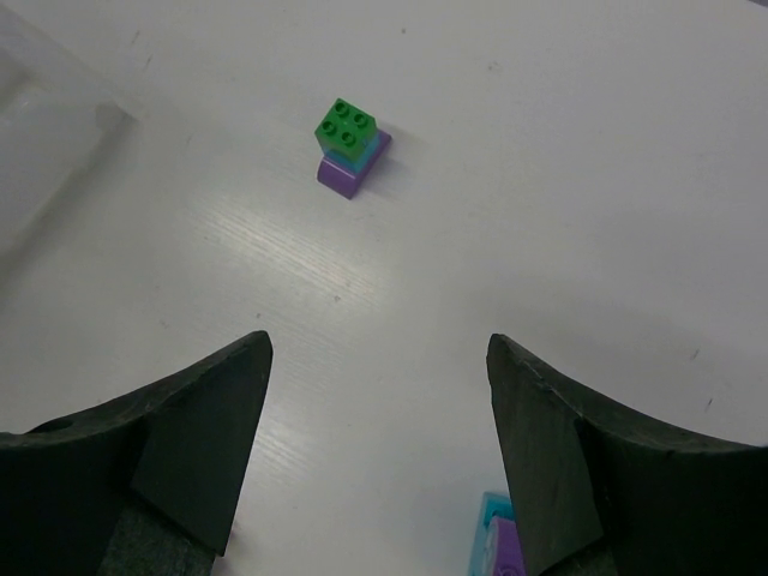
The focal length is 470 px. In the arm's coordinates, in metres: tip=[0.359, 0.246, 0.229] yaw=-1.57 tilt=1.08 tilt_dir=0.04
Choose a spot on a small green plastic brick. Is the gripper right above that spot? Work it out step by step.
Small green plastic brick: at (345, 131)
Spot straight below the gripper: (407, 366)
Offset right in the image ≈ -0.040 m
Offset up in the image ≈ 0.157 m
Image right, in the arm's axes = (cos(yaw), sin(yaw)) = (cos(-1.57), sin(-1.57)) = (0.001, -1.000)
Image up, in the arm's axes = (-sin(yaw), cos(yaw)) = (1.000, 0.001)
Move = offset right · image right + offset up · image up = -0.040 · (0.001, -1.000) + 0.157 · (1.000, 0.001) = (0.157, 0.040) m
New position = tip + move = (0.359, 0.246) + (0.157, 0.040) = (0.516, 0.286) m
Distance to move = √(0.157² + 0.040²) = 0.162 m
Lined up (within 0.02 m)? 0.162 ≥ 0.02, so no
